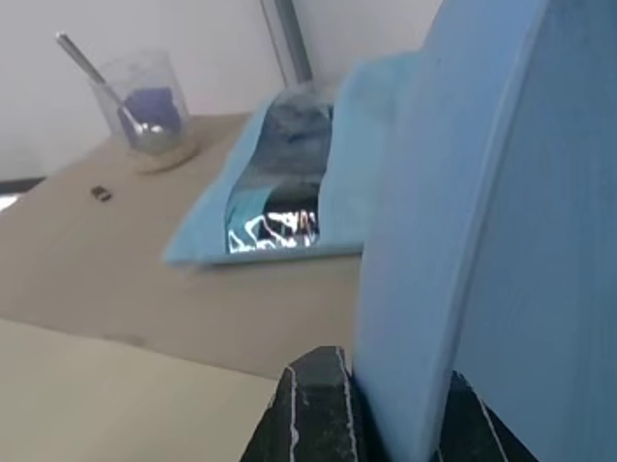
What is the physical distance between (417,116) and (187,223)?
1.584ft

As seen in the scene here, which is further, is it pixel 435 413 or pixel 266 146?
pixel 266 146

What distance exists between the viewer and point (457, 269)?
2.50 inches

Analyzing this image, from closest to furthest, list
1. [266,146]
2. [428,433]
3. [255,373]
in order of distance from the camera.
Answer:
[428,433] < [255,373] < [266,146]

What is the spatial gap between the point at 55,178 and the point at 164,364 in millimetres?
443

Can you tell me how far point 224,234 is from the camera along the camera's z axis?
528 mm

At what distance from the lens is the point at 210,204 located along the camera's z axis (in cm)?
55.6

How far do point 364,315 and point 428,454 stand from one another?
0.059ft

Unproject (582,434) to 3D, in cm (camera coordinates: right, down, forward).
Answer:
(6.8, 5.0, 16.7)

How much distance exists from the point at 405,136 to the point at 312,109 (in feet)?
1.854

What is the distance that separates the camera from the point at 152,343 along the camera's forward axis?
1.600 ft

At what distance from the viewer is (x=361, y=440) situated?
65 mm

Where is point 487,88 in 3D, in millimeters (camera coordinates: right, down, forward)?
(17, -13, 67)

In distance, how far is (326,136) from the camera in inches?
23.20

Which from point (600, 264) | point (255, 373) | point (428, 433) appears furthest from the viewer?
point (255, 373)

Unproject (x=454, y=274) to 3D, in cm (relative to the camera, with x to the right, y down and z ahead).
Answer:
(1.3, 0.4, 6.4)

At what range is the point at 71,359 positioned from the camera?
1.626 ft

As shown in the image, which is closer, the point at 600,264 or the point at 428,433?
the point at 428,433

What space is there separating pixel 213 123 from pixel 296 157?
0.807 ft

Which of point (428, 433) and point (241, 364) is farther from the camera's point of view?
point (241, 364)

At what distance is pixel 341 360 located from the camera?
8.1 centimetres

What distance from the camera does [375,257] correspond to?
0.079m
